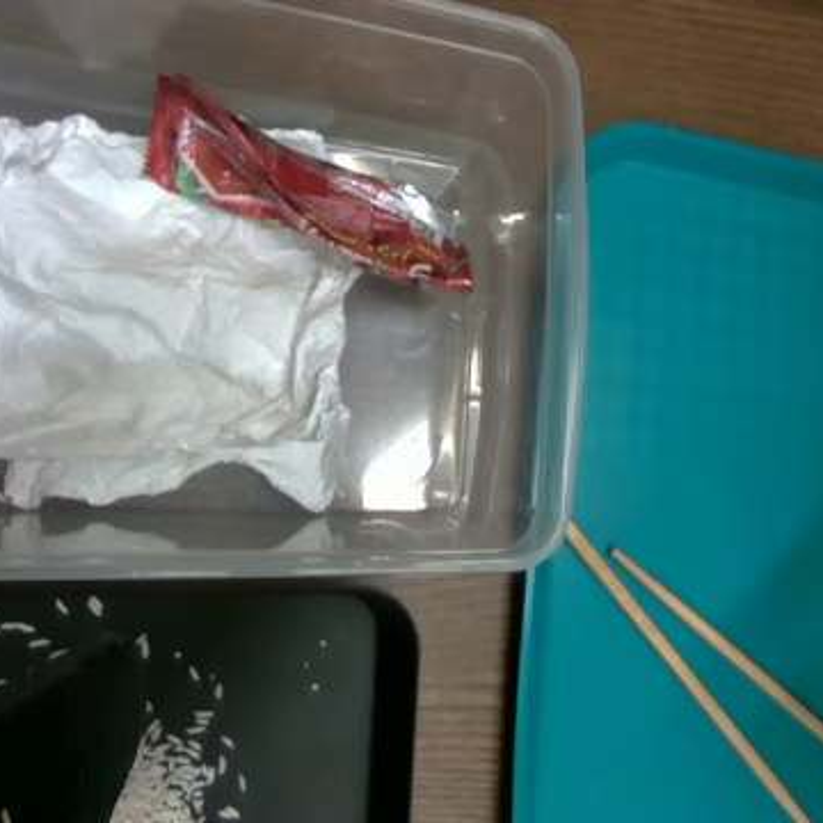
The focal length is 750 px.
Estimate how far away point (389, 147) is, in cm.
33.4
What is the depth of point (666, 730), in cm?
35.8
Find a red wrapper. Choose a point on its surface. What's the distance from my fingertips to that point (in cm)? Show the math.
Where the fingertips would meet: pixel (493, 677), depth ≈ 9.5 cm
Red wrapper: pixel (216, 161), depth ≈ 28.2 cm
Ahead = object depth − fingertip depth = 28.2 − 9.5 = 18.7 cm
Right of the fingertips ≈ -10.8 cm
Down from the fingertips ≈ -13.0 cm
Straight-line distance = √(ahead² + right² + down²) = √(18.7² + (-10.8)² + (-13.0)²) = 25.2 cm
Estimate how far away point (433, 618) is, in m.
0.332
